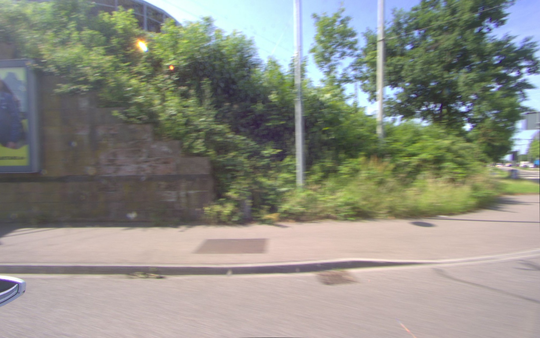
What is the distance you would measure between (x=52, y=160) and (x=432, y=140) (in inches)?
529

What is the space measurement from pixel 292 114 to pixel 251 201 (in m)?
4.27

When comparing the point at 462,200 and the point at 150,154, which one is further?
the point at 462,200

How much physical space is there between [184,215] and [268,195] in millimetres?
2252

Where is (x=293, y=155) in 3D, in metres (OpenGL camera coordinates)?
(0.77, 0.59, -9.19)

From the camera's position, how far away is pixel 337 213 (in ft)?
24.2

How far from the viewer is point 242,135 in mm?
9688

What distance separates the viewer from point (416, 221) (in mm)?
7364

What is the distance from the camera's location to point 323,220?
7208 millimetres

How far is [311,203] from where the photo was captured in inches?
293

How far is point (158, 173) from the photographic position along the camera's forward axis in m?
7.32

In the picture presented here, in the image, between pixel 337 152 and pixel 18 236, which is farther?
pixel 337 152

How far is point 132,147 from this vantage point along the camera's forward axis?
734cm

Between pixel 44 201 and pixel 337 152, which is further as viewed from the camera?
pixel 337 152

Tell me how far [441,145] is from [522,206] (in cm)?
356

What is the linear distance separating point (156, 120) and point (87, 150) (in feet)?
6.52

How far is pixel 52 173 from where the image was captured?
7494mm

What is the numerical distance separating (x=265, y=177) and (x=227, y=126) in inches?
95.7

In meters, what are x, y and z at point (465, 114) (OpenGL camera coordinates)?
(21.04, 6.14, -29.73)

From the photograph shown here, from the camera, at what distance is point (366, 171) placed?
880 cm

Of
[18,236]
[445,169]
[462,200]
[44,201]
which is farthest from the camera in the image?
[445,169]

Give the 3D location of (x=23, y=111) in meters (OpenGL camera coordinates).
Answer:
(-6.42, 1.56, -7.18)

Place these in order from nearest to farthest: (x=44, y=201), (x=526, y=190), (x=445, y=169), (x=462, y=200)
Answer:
(x=44, y=201), (x=462, y=200), (x=445, y=169), (x=526, y=190)
